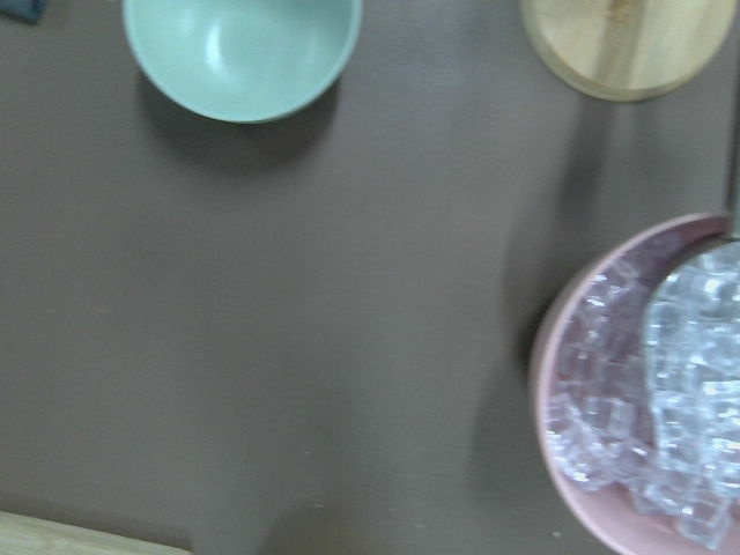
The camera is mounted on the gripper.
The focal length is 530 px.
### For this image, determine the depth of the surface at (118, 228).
~36.6cm

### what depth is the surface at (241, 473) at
~37.4cm

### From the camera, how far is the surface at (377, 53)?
~36.9cm

